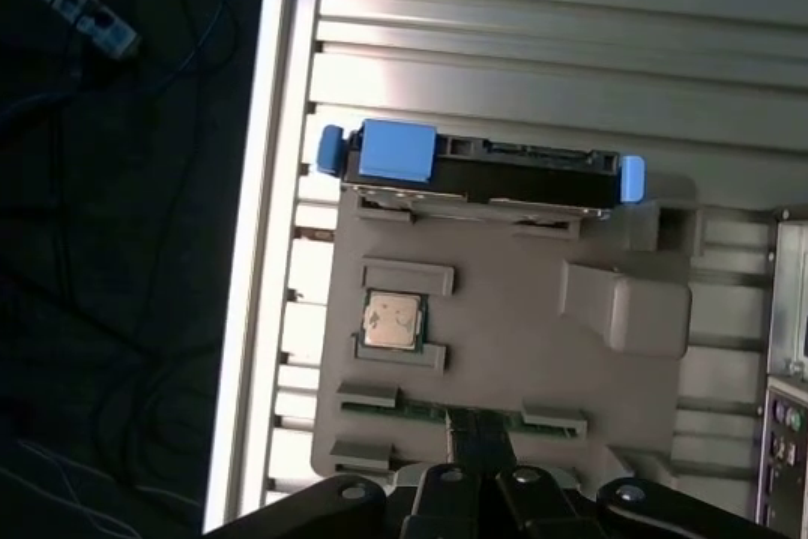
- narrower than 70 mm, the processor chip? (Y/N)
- Y
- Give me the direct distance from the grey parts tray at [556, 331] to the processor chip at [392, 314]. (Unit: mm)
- approx 100 mm
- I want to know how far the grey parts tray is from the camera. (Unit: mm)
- Around 362 mm.
